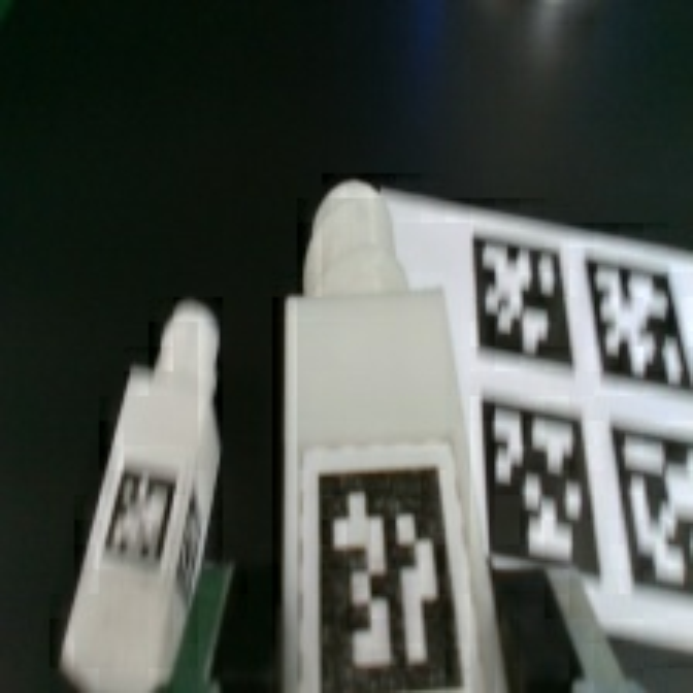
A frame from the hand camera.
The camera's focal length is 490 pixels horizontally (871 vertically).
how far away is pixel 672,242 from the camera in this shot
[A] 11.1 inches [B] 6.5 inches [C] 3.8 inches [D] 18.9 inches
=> [A]
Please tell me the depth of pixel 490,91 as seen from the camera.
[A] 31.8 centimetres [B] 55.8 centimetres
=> [A]
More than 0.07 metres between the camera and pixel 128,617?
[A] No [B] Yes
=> [B]
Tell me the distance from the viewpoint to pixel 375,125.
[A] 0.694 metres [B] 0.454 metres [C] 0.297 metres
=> [C]
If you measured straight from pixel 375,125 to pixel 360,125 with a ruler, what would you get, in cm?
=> 1.0 centimetres.
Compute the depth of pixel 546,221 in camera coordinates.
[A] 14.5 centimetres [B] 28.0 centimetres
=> [B]
